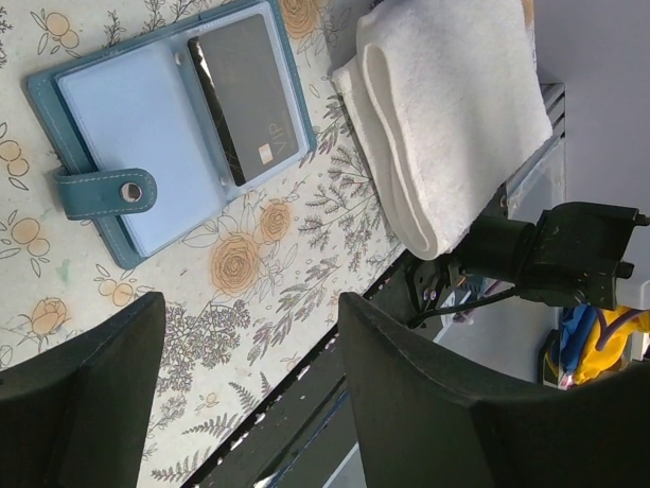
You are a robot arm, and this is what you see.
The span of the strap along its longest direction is 4.4 centimeters.
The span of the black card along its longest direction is 8.4 centimeters.
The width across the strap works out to 2.1 centimeters.
